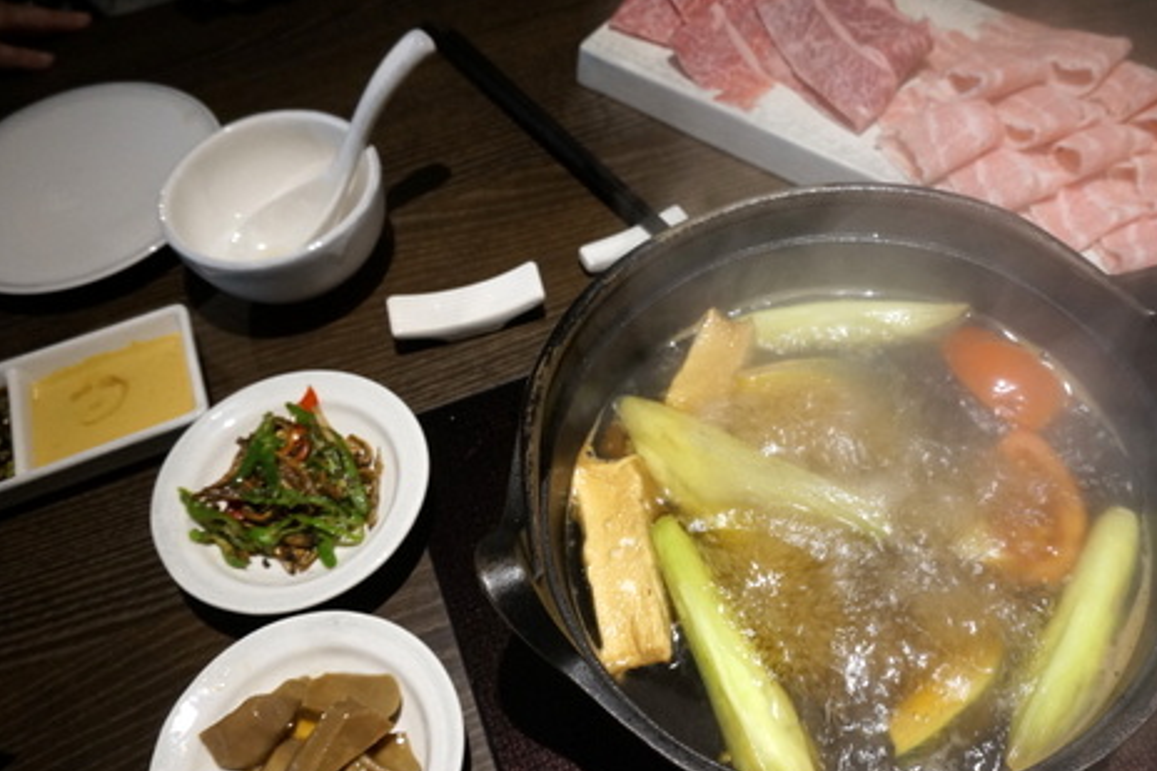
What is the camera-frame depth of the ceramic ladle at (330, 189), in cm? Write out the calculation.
Opposite edges: (435, 41), (246, 258)
Real size across the line of sight ≈ 14.8 cm
Apparent size = √((435 - 246)² + (258 - 41)²) = 288 px
Focal length ≈ 1060 px
Distance from the camera = focal length × real size / apparent size = 1060 × 14.8 / 288 = 54.5 cm
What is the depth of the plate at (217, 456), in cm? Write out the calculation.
Opposite edges: (152, 493), (427, 493)
Real size across the line of sight ≈ 12.4 cm
Apparent size = 427 - 152 = 275 px
Distance from the camera = focal length × real size / apparent size = 1060 × 12.4 / 275 = 47.8 cm
